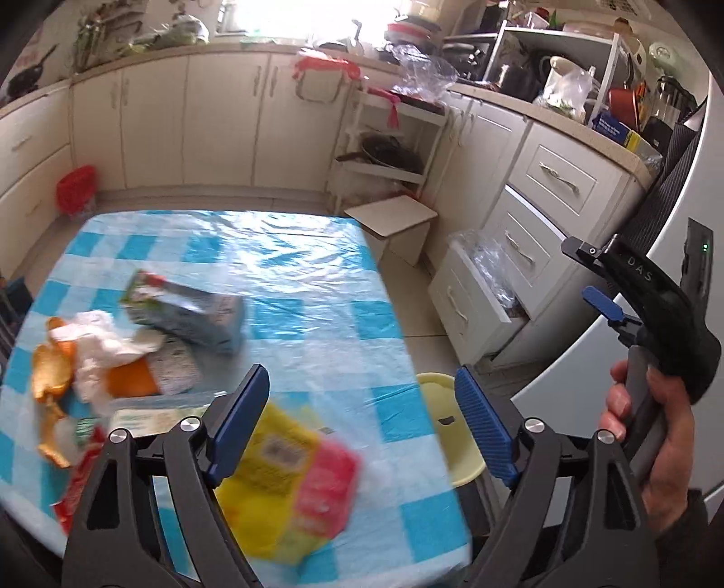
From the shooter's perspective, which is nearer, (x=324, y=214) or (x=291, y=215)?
(x=291, y=215)

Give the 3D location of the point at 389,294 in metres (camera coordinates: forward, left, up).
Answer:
(0.994, -0.105, 0.000)

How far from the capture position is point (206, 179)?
110.2 cm

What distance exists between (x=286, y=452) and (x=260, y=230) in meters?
0.31

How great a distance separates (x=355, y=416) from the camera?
22.4 centimetres

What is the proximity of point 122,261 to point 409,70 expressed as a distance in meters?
1.10

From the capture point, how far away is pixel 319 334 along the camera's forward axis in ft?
0.92

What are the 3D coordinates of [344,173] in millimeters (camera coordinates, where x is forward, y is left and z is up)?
(1038, 65, 482)

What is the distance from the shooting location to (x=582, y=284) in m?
0.52

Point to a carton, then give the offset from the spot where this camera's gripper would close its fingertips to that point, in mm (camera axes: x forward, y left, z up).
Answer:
(190, 312), offset (68, 139, 20)

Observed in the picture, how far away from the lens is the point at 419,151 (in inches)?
44.28

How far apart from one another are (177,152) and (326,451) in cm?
136.4

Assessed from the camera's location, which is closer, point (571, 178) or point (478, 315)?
point (571, 178)

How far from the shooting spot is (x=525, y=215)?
0.62m

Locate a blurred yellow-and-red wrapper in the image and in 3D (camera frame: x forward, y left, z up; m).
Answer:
(290, 480), at (0.146, 0.045, -0.119)

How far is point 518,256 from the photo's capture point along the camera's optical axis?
2.120 ft

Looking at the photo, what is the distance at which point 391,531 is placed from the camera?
153 millimetres

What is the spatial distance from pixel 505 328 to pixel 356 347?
0.48 meters

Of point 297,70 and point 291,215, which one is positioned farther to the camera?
point 297,70

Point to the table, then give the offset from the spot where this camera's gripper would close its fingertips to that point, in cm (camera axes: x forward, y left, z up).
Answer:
(317, 281), offset (20.5, 5.2, 5.1)
